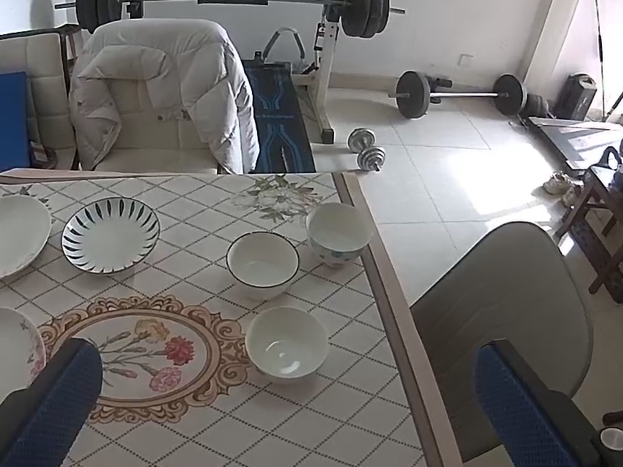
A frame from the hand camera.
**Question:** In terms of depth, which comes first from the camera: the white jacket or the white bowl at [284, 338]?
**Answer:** The white bowl, by the look of it.

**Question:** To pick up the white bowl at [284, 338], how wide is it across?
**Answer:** The white bowl at [284, 338]: about 4.4 inches.

